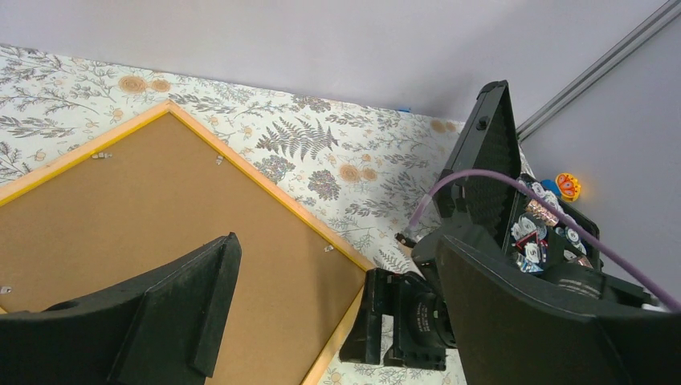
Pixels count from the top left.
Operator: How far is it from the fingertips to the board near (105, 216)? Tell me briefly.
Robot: 42.2 centimeters, roughly.
